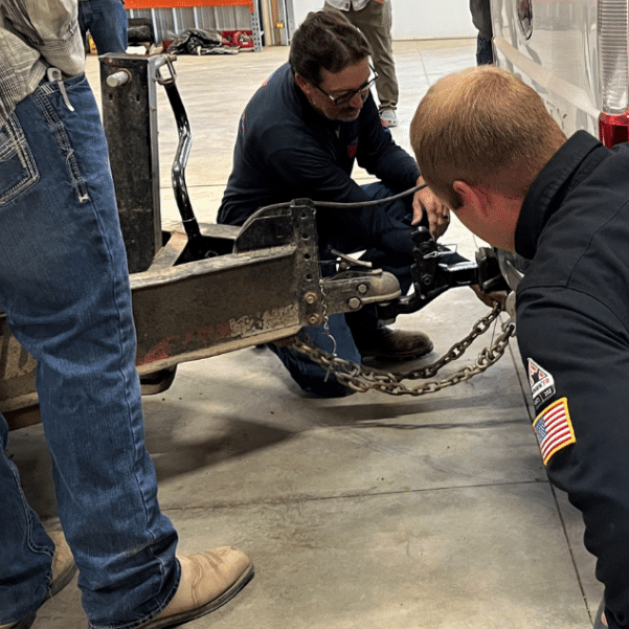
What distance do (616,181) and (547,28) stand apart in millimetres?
845

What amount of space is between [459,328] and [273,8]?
11.6m

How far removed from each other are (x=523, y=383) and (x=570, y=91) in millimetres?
1498

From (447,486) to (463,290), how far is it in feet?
5.90

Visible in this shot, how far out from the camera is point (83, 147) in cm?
185

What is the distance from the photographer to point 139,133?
2.63m

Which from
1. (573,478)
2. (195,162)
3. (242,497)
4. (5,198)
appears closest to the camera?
(573,478)

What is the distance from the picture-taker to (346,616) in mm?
2188

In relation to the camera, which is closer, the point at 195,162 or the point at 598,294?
the point at 598,294

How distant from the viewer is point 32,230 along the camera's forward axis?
1.82 metres

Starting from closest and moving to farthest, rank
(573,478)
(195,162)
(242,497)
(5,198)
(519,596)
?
(573,478) < (5,198) < (519,596) < (242,497) < (195,162)

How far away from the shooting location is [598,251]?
4.27 feet

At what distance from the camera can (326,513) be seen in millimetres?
2629

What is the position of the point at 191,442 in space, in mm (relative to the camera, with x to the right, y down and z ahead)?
(-386, 400, 3133)

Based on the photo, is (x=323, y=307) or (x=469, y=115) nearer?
(x=469, y=115)

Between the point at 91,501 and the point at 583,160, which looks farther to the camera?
the point at 91,501

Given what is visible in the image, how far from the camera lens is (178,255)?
3020mm

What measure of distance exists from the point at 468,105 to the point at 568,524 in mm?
1381

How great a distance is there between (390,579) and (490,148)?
1230 mm

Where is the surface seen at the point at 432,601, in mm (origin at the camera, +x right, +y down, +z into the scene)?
(264, 640, 2215)

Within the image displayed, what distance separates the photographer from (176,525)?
264 centimetres

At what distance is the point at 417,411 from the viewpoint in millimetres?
3207

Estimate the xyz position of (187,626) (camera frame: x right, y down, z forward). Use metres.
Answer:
(-0.28, 0.69, 2.22)
